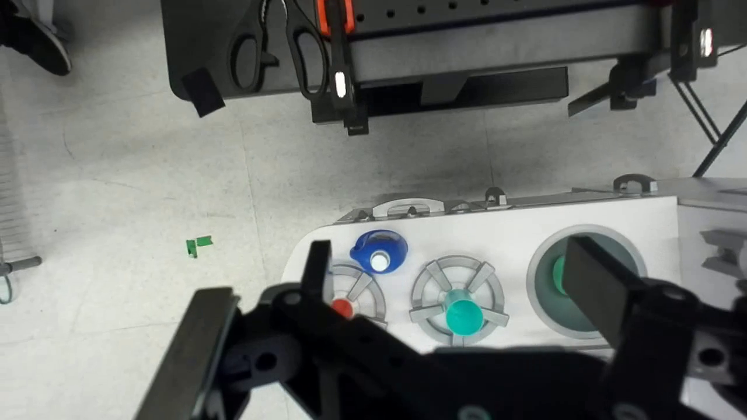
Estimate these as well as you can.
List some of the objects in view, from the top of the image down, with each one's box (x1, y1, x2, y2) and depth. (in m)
- black scissors: [228, 0, 329, 101]; 0.373 m
- black shoe: [0, 0, 72, 76]; 0.996 m
- gray stove burner: [410, 256, 509, 346]; 0.605 m
- gray stove burner: [324, 264, 387, 329]; 0.619 m
- green object: [443, 289, 484, 336]; 0.551 m

